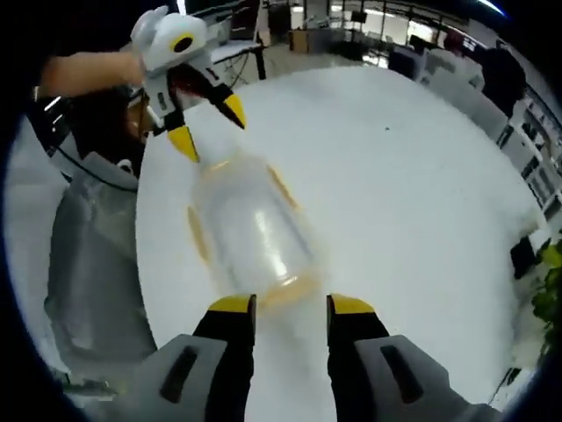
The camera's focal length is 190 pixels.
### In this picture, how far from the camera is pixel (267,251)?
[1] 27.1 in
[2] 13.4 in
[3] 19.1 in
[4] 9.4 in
4

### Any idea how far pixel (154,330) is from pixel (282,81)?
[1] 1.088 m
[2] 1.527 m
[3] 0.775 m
3

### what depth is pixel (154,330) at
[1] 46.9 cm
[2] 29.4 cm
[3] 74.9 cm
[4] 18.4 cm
4

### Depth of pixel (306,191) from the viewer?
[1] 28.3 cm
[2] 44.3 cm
1

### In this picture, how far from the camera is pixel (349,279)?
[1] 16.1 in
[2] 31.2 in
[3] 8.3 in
3

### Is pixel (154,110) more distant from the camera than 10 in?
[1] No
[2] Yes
1

